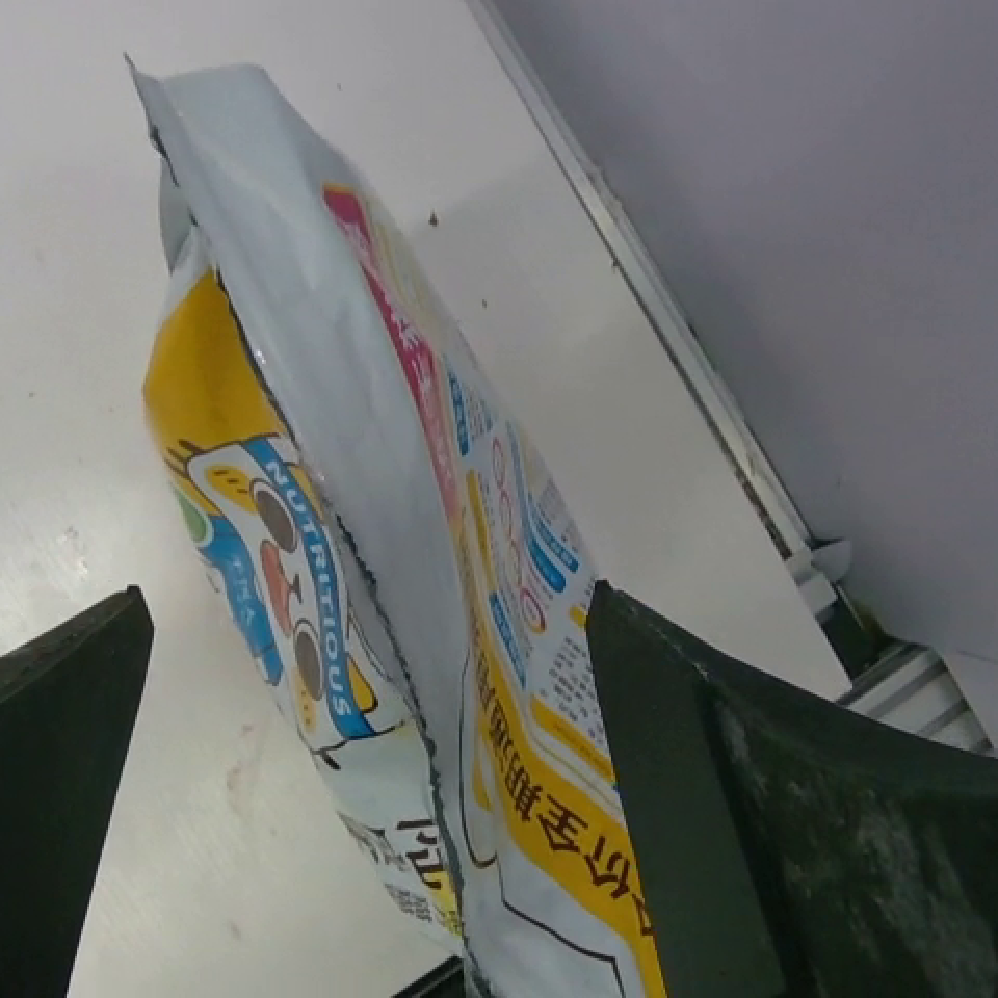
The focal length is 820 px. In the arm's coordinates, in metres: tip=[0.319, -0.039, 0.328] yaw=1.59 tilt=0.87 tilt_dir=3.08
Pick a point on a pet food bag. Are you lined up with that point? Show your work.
Pet food bag: pixel (391, 549)
Going straight down, the gripper lands at: (360, 594)
Gap right in the picture ≈ 0.007 m
Gap up in the picture ≈ 0.009 m
Picture right, in the arm's axes = (cos(yaw), sin(yaw)) = (cos(1.59), sin(1.59)) = (-0.019, 1.000)
Picture up, in the arm's axes = (-sin(yaw), cos(yaw)) = (-1.000, -0.019)
Move = gap right · picture right + gap up · picture up = 0.007 · (-0.019, 1.000) + 0.009 · (-1.000, -0.019) = (-0.009, 0.007) m
New position = tip + move = (0.319, -0.039) + (-0.009, 0.007) = (0.310, -0.032) m
Length of the move = √((-0.009)² + 0.007²) = 0.011 m
Lined up (within 0.02 m)? 0.011 < 0.02, so yes
